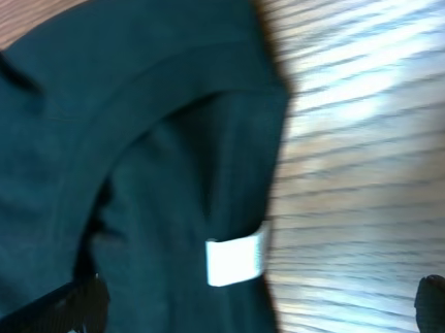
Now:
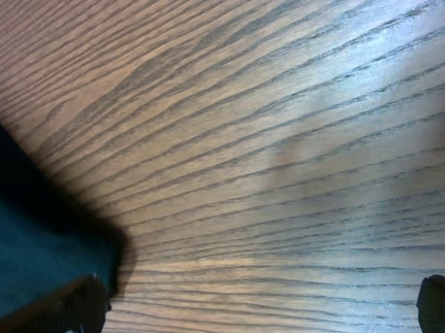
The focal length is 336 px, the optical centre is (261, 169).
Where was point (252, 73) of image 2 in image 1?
[364, 81]
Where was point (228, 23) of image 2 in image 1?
[345, 23]
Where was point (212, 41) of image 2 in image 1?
[321, 40]
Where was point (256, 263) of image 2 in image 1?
[327, 284]
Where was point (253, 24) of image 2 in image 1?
[376, 28]
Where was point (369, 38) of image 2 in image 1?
out of view
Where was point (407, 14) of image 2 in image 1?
out of view
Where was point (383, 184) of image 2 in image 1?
out of view
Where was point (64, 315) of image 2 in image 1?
on the gripper
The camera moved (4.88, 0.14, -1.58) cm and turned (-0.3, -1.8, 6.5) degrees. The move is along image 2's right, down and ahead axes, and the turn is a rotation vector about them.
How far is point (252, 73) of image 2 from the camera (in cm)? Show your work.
Match in image 1: (364, 81)
Lens distortion: small
Corrected for the turn = (364, 81) rotated by (0.3, 1.8, -6.5) degrees = (365, 66)
Disparity in x = 365 - 252 = 113 px
Pixels from centre = 365 - 261 = 104 px
Depth = (focal length × move right - pixels from centre × move ahead) / disparity = (336 × 4.88 - 104 × (-1.58)) / 113 = (1639.68 - (-164.32)) / 113 = 1804 / 113 = 16.0 cm
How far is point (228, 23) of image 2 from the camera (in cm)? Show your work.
Match in image 1: (345, 23)
Lens distortion: small
Corrected for the turn = (345, 23) rotated by (0.3, 1.8, -6.5) degrees = (339, 11)
Disparity in x = 339 - 228 = 111 px
Pixels from centre = 339 - 261 = 78 px
Depth = (focal length × move right - pixels from centre × move ahead) / disparity = (336 × 4.88 - 78 × (-1.58)) / 111 = (1639.68 - (-123.24)) / 111 = 1762.92 / 111 = 15.9 cm
